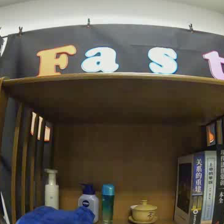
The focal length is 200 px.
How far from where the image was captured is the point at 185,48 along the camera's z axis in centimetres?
133.9

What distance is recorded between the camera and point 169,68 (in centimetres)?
128.2

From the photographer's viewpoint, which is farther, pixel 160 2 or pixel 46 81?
pixel 160 2

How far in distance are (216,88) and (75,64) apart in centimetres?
111.5

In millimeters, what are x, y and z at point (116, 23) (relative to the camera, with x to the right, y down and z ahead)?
(45, -900, 1557)

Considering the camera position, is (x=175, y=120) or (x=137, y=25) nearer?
(x=175, y=120)

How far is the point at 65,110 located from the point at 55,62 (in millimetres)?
928

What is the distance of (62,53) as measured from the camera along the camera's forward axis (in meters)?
1.384

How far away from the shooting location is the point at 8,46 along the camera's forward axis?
136.9cm

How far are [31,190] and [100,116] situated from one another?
0.328m

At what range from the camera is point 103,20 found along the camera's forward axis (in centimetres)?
157.4

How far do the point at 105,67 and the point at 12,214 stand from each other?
1.152 meters

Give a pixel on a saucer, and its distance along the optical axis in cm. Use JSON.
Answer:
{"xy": [138, 223], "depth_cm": 50.6}

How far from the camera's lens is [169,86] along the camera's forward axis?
0.388 m

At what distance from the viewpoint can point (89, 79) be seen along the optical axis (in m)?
0.370

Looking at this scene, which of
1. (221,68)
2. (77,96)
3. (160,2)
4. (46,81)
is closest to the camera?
(46,81)

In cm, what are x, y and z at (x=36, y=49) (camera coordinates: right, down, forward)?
(-57.4, -58.8, 140.9)

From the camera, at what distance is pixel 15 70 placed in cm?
135.7
